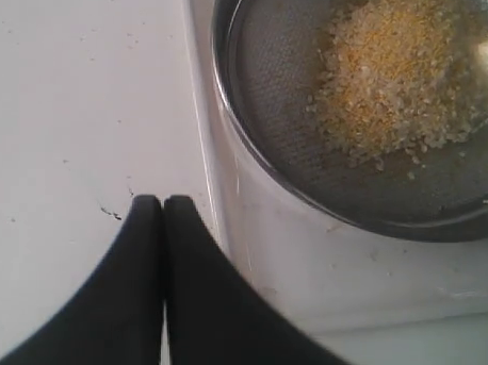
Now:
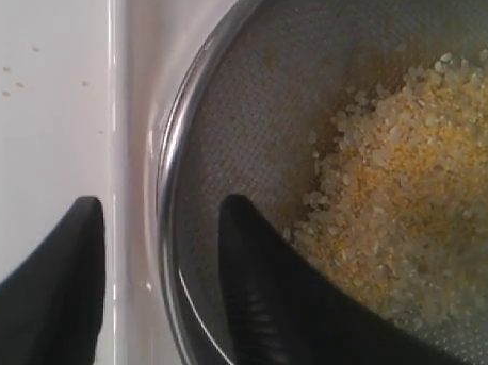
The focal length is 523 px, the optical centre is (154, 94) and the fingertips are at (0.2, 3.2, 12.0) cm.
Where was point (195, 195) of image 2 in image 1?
[247, 89]
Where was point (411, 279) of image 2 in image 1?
[402, 110]
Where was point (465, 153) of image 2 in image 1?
[409, 21]
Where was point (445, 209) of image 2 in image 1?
[404, 53]
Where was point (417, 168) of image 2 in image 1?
[381, 37]
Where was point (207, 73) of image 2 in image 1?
[241, 21]
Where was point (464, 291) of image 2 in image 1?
[446, 116]
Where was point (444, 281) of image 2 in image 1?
[427, 108]
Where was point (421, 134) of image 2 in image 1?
[381, 21]
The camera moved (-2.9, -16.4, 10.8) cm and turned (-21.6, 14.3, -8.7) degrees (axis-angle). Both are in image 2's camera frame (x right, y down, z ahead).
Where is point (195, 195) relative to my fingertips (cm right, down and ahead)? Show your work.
In image 1: (247, 89)
Lens distortion: small
Without the rotation = (247, 89) rotated by (21.6, -14.3, 8.7) degrees = (132, -112)
Shift in y = -112 - 195 = -307 px
Pixels from centre = -112 - 94 = -206 px
Depth = (focal length × move down - pixels from centre × move ahead) / shift = (523 × (-16.4) - (-206) × 10.8) / (-307) = (-8577.2 - (-2224.8)) / (-307) = -6352.4 / (-307) = 20.7 cm
Right of the camera = (x - centre x) × depth / focal length = (195 - 154) × 20.7 / 523 = 1.6 cm
Down from the camera = (y - centre y) × depth / focal length = (195 - 94) × 20.7 / 523 = 4.0 cm
Offset = (right, down, depth) - fingertips = (1.6, 4.0, 20.7) - (0.2, 3.2, 12.0) = (1.4, 0.8, 8.7) cm
Between the fingers? no
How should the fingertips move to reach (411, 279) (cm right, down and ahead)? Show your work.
In image 1: (402, 110)
Lens distortion: small
Without the rotation = (402, 110) rotated by (21.6, -14.3, 8.7) degrees = (273, -60)
Shift in y = -60 - 279 = -339 px
Pixels from centre = -60 - 94 = -154 px
Depth = (focal length × move down - pixels from centre × move ahead) / shift = (523 × (-16.4) - (-154) × 10.8) / (-339) = (-8577.2 - (-1663.2)) / (-339) = -6914 / (-339) = 20.4 cm
Right of the camera ≈ 9.9 cm
Down from the camera ≈ 7.1 cm
Offset = (right, down, depth) - fingertips = (9.9, 7.1, 20.4) - (0.2, 3.2, 12.0) = (9.7, 3.9, 8.4) cm
Between the fingers? no
